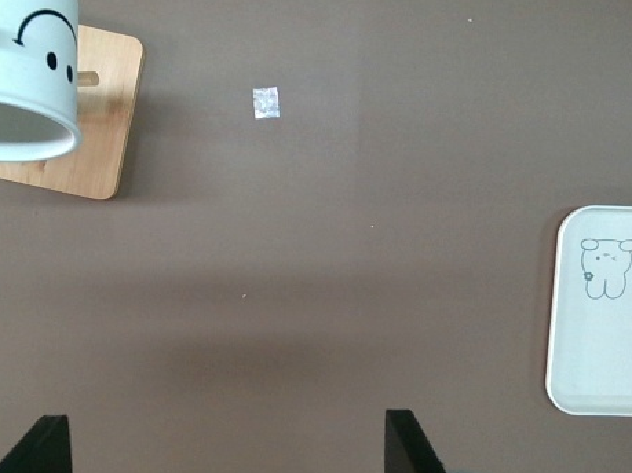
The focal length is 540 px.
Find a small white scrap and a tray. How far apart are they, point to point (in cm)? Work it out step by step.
Small white scrap: pixel (265, 96), depth: about 52.2 cm
Tray: pixel (625, 307), depth: about 54.8 cm
Offset across the image: about 43.0 cm
Depth offset = 54.8 - 52.2 = 2.6 cm
Distance = sqrt(offset across the image^2 + depth offset^2) = sqrt(43.0^2 + 2.6^2) = 43.1 cm
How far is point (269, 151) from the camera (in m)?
0.527
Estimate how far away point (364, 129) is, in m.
0.527
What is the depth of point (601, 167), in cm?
53.6
